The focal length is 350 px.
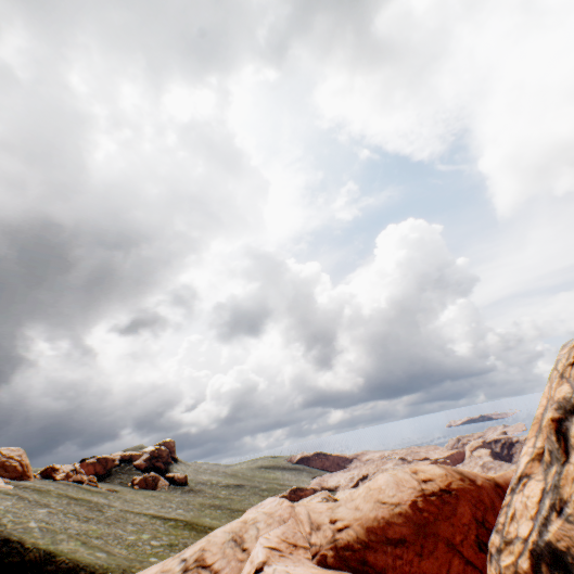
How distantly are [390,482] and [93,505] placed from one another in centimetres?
5946

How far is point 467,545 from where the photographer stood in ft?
51.6

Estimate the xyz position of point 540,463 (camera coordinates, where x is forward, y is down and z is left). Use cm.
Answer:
(1140, 593, -858)

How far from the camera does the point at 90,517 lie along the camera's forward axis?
53.1 meters

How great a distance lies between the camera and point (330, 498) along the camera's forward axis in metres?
71.0

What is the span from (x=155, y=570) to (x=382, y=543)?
11531 millimetres

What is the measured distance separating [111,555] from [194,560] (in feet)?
64.7

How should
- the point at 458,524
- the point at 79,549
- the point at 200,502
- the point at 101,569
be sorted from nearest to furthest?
the point at 458,524 < the point at 101,569 < the point at 79,549 < the point at 200,502

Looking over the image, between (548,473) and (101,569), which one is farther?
(101,569)

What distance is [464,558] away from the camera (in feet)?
50.8

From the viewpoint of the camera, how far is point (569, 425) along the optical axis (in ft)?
33.8

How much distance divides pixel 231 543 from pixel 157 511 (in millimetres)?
57848

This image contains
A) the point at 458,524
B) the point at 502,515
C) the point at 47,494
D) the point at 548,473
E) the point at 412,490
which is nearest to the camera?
the point at 548,473

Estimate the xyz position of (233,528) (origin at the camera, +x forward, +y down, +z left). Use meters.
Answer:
(19.21, 13.01, 2.77)

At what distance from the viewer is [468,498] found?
16789 millimetres

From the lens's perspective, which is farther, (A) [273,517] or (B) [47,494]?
(B) [47,494]

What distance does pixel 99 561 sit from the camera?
92.3 feet

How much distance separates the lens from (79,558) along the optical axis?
27643 mm

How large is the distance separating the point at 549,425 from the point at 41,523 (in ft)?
130

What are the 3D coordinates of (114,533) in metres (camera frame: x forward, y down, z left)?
(48.83, 33.09, 22.97)

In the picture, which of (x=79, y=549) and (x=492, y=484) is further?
(x=79, y=549)

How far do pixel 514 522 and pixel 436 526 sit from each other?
6032mm

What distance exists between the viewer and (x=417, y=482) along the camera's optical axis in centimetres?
1840
